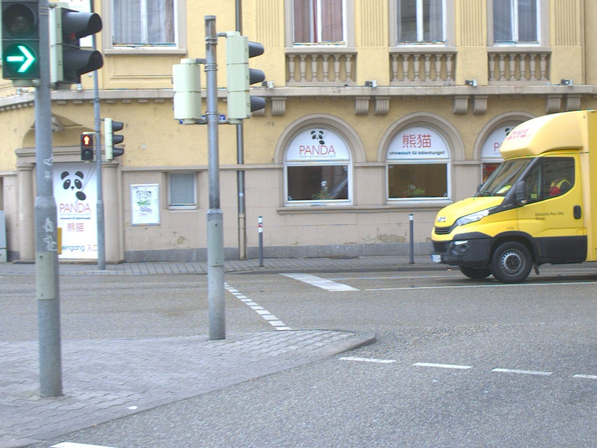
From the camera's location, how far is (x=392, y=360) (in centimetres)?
1153

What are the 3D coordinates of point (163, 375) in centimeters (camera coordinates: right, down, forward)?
(-111, 123, 1050)

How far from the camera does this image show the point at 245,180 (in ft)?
93.3

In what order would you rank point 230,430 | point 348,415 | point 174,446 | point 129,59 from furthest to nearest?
point 129,59, point 348,415, point 230,430, point 174,446

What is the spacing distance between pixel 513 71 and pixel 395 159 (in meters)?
3.32

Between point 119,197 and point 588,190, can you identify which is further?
point 119,197

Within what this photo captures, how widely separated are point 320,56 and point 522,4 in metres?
4.83

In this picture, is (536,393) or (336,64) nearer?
(536,393)

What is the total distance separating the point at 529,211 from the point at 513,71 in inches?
350

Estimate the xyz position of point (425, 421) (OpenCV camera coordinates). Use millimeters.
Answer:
(847, 1309, 8582)

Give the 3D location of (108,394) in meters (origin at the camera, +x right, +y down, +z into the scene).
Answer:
(-1.41, 1.26, 9.52)

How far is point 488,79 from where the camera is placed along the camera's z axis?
28.9 metres

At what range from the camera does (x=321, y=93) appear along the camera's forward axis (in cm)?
2824

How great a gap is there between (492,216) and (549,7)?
32.5 feet

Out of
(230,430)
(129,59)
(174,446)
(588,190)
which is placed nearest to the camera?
(174,446)

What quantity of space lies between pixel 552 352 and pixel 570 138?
379 inches

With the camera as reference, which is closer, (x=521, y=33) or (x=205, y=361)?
(x=205, y=361)

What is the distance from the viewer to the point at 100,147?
2649cm

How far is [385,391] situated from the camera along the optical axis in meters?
9.84

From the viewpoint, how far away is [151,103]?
28196 millimetres

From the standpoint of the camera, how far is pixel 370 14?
28.5 metres

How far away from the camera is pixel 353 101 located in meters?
28.7

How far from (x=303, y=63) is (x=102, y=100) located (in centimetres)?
449
